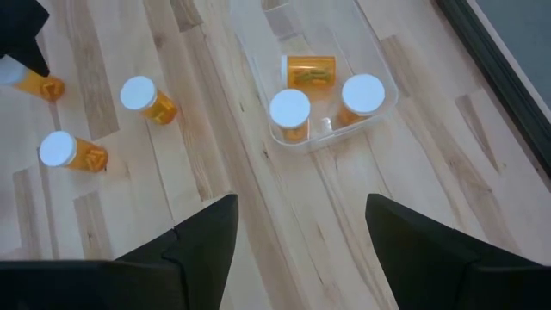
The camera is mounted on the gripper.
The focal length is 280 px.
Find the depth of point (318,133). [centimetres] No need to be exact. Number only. 37
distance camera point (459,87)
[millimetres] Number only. 359
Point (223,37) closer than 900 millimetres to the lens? Yes.
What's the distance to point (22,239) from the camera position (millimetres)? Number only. 389
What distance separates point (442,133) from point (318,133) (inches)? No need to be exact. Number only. 6
